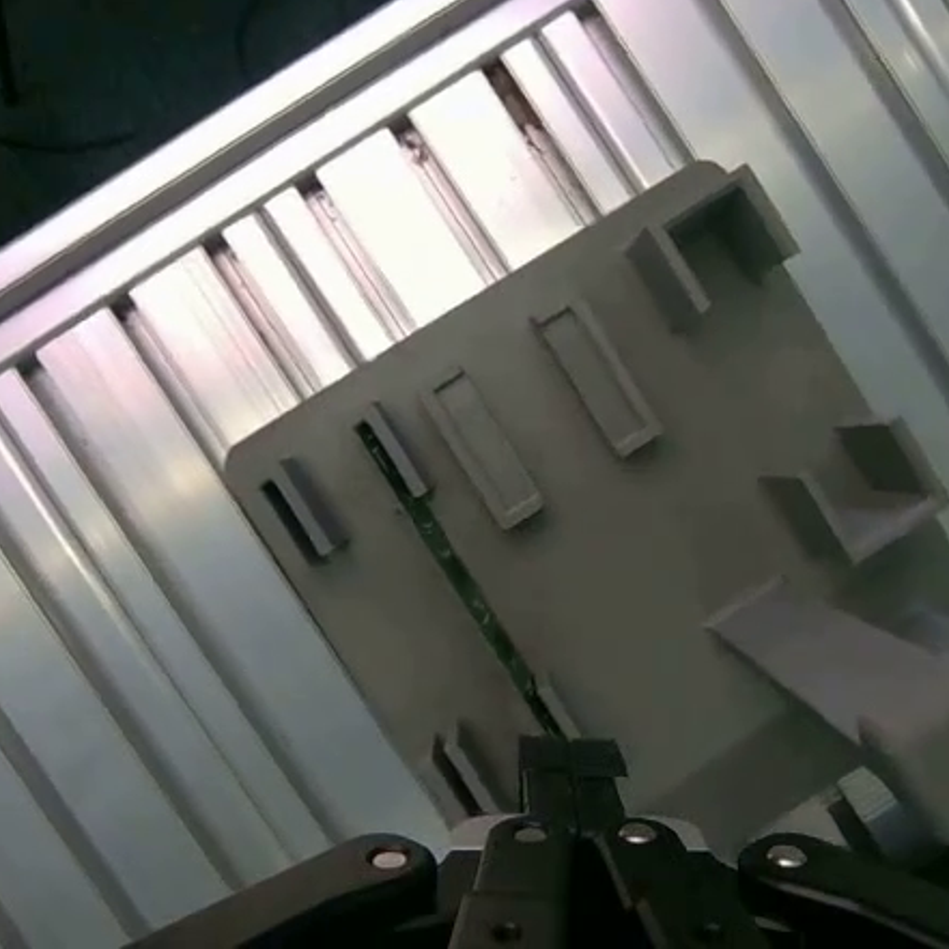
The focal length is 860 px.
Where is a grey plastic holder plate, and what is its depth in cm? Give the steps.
Position in the image: (631, 427)
Opposite edges: (472, 301), (784, 809)
Size in pixels = √((784 - 472)² + (809 - 301)²) = 596 px
Physical size ≈ 21.4 cm
Depth = focal length · physical size / size in pixels = 860 · 21.4 / 596 = 30.9 cm
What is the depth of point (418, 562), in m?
0.30
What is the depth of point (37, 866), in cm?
30.4
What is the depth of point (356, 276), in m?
0.31
